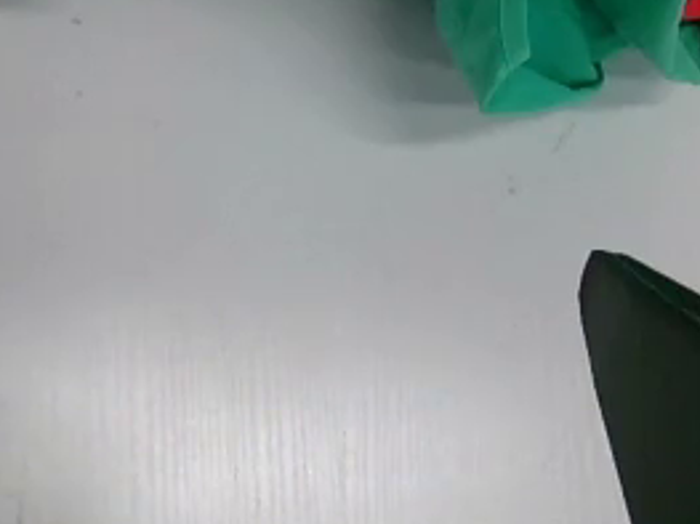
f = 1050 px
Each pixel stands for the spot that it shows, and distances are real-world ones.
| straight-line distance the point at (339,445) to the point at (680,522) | 33.2 cm. |
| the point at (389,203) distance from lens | 47.2 cm. |
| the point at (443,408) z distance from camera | 46.2 cm. |
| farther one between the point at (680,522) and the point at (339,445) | The point at (339,445). |
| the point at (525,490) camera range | 46.8 cm. |
